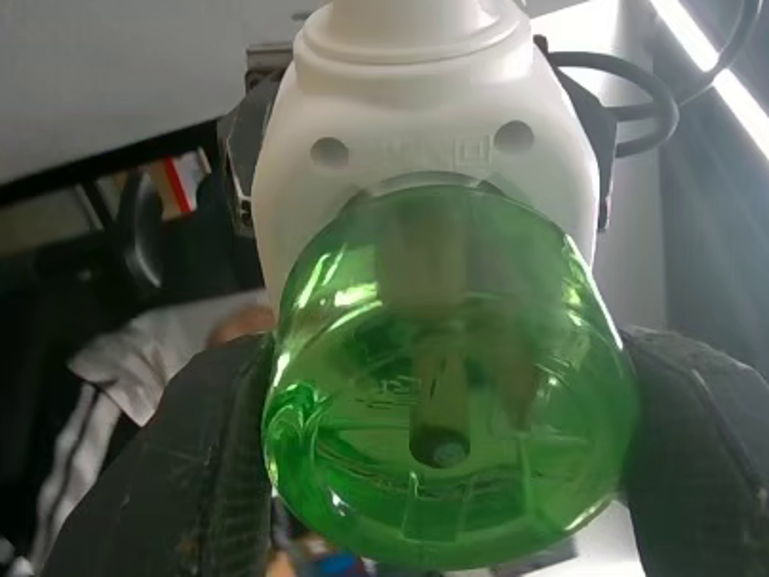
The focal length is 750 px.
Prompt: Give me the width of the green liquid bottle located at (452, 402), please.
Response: Best guess: 39 millimeters.

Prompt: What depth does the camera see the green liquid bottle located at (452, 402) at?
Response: 80 millimeters.

